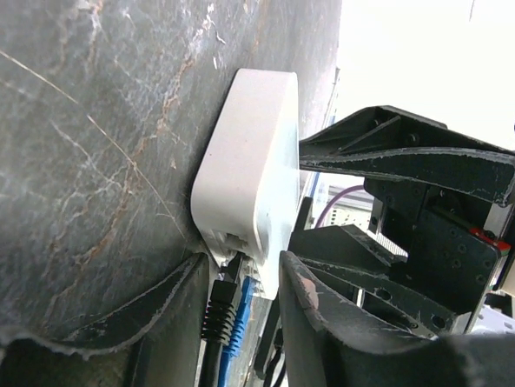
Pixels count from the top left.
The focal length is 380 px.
Question: Q: lateral offset of the black ribbed plug from the end effector's fingertips.
Answer: Left: 0.3 inches

Question: What distance separates the black ribbed plug from the camera?
A. 2.7 inches B. 1.3 inches C. 0.6 inches D. 5.6 inches
Answer: D.

